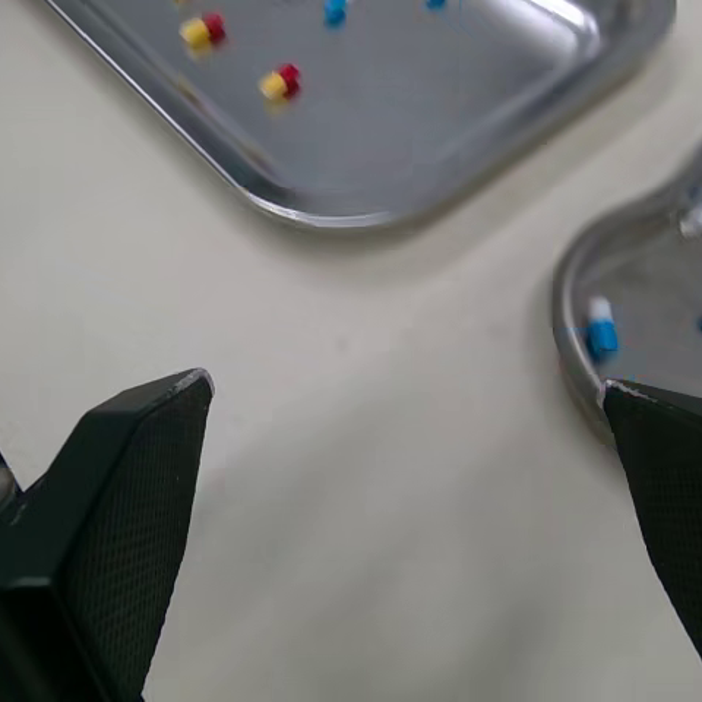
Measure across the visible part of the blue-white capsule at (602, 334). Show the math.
True size ~ 2.0 cm
Endpoints: (602, 297), (602, 359)
Size in the image = 359 - 297 = 62 px
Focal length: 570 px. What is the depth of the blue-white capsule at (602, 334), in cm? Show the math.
Depth = focal length * true size / size in the image = 570 * 2.0 / 62 = 18.4 cm
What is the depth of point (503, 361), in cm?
18.7
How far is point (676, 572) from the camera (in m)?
0.080
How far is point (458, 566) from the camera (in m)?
0.152
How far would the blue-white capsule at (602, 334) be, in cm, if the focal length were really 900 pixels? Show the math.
Depth = focal length * true size / size in the image = 900 * 2.0 / 62 = 29.0 cm
